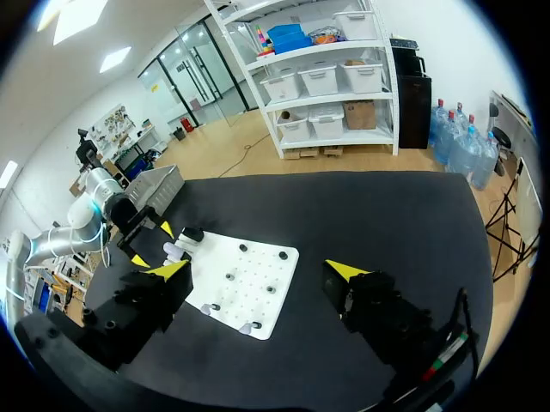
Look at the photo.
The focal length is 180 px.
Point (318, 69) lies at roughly 1.037 metres from the camera.
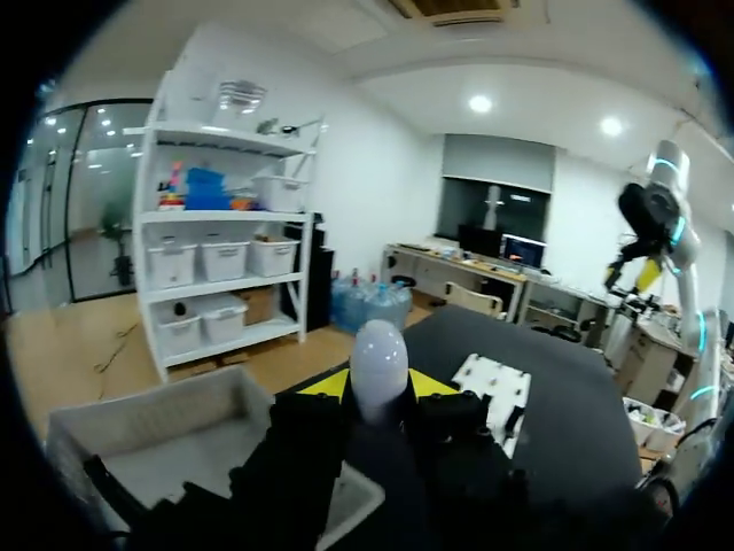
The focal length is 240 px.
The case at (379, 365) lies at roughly 0.093 metres from the camera.
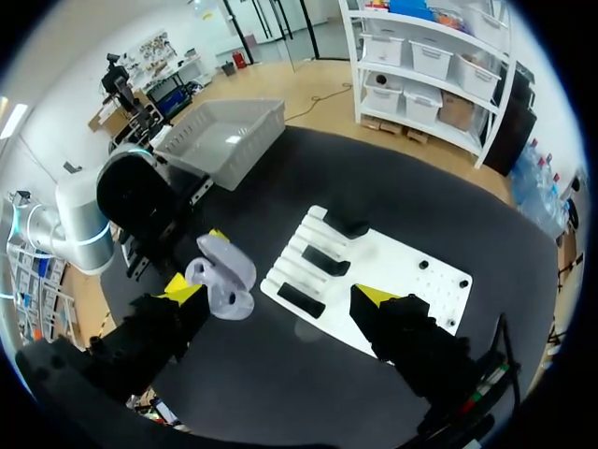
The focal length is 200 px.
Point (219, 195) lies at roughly 0.399 metres from the camera.
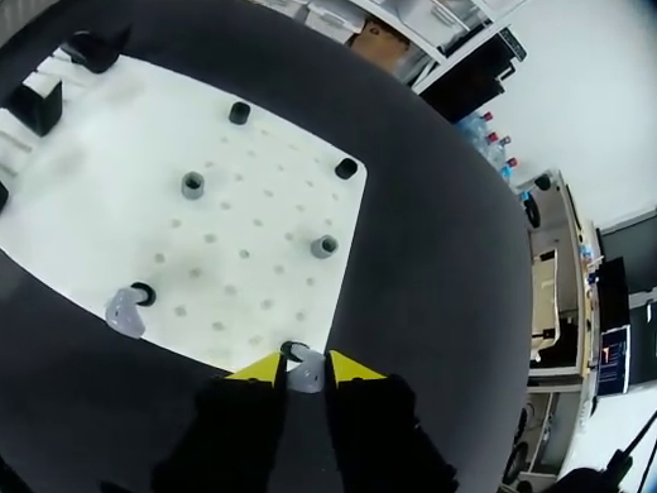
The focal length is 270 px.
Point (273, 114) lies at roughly 0.174 metres from the camera.
